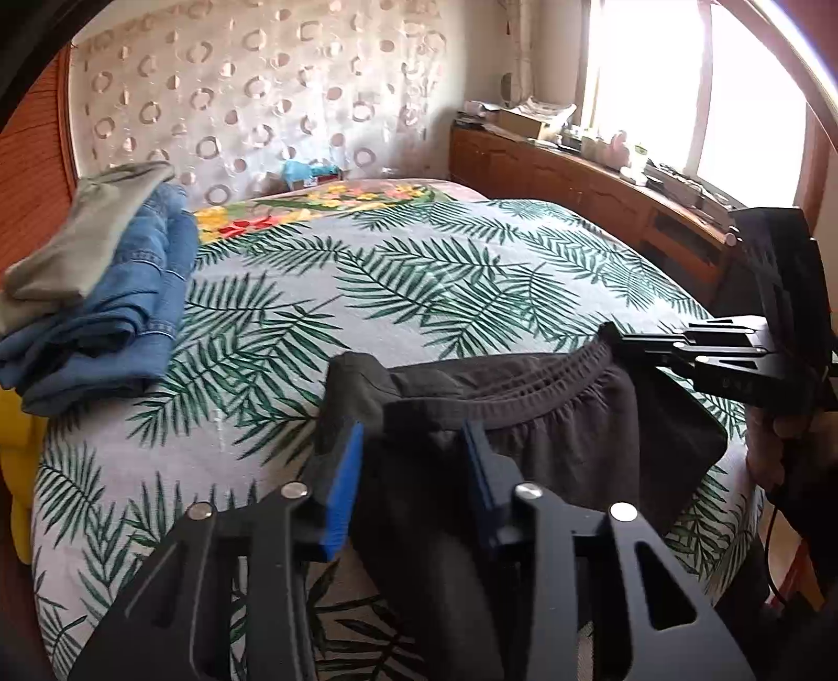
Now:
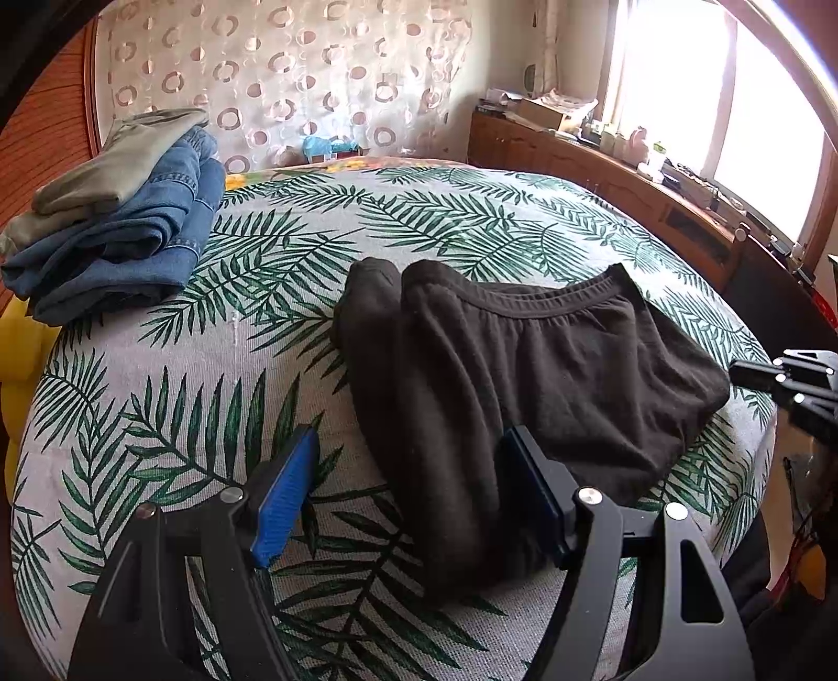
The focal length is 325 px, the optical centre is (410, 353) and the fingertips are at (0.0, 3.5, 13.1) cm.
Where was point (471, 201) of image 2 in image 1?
[453, 246]
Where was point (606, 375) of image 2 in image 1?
[603, 460]
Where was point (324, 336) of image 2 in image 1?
[309, 440]
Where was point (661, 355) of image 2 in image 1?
[658, 424]
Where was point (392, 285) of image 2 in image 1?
[374, 389]
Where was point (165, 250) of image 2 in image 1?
[139, 338]
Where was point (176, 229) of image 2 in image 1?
[147, 316]
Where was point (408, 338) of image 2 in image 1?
[396, 460]
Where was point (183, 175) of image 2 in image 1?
[147, 252]
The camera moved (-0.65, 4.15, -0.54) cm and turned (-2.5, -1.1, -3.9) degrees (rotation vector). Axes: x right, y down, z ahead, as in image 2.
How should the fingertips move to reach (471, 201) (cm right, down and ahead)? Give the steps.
Match in image 1: (453, 246)
Lens distortion: too large to triangulate
Depth ≈ 30.1 cm
Right of the camera ≈ 6.1 cm
Down from the camera ≈ -15.5 cm
Offset = (right, down, depth) - fingertips = (6.1, -15.5, 30.1) - (0.0, 3.5, 13.1) = (6.1, -19.0, 17.0) cm
Would the fingertips close on that exact spot? no
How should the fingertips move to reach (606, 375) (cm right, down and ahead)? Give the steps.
Match in image 1: (603, 460)
Lens distortion: too large to triangulate
Depth ≈ 13.6 cm
Right of the camera ≈ 9.4 cm
Down from the camera ≈ 1.0 cm
Offset = (right, down, depth) - fingertips = (9.4, 1.0, 13.6) - (0.0, 3.5, 13.1) = (9.4, -2.5, 0.5) cm
Would the fingertips close on that exact spot? no
